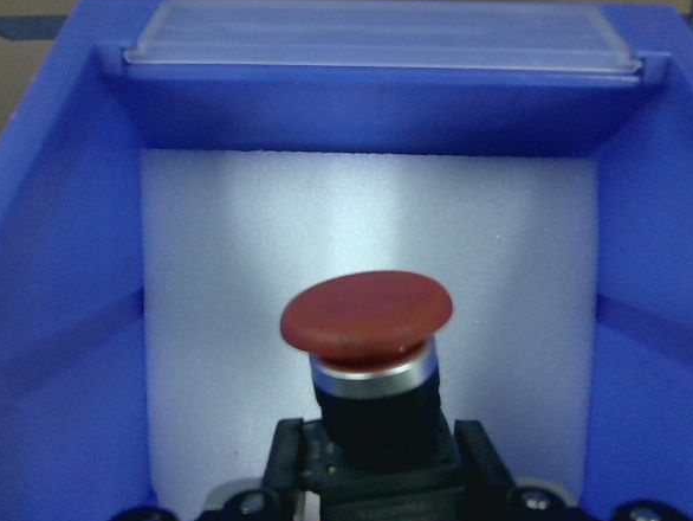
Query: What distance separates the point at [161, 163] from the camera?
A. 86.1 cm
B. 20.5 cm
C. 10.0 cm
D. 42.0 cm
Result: B
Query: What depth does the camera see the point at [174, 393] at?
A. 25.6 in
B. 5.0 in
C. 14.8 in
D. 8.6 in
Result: D
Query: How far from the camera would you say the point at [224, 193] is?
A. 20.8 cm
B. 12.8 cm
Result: A
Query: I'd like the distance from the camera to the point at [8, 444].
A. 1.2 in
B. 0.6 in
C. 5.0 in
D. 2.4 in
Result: C
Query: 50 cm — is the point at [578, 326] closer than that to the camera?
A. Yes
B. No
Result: A
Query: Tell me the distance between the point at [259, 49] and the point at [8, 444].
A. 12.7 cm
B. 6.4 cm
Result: A
